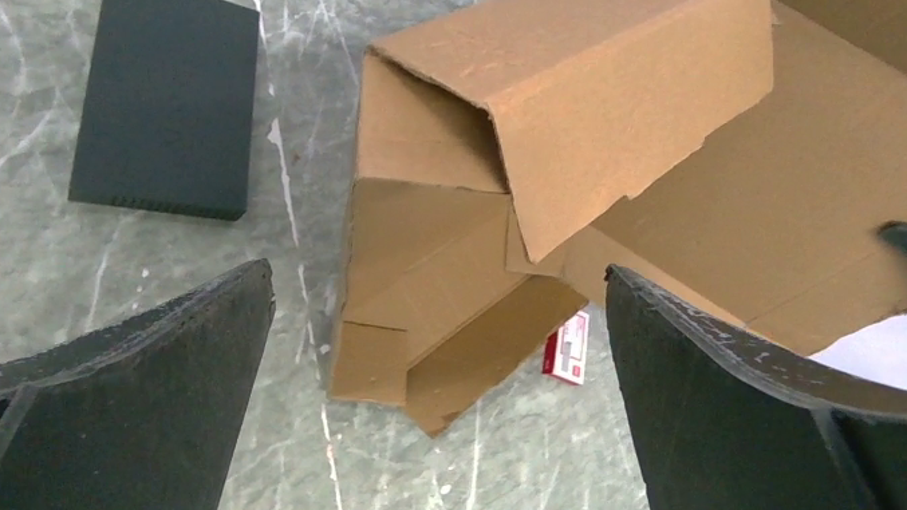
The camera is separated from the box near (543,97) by 19.8 cm.
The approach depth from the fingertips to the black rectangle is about 20.5 cm.
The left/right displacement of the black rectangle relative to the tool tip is 18.5 cm to the left.
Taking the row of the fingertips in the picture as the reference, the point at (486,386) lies below it.
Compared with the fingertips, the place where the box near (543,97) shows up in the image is higher.
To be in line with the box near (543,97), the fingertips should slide 3.4 cm to the right.
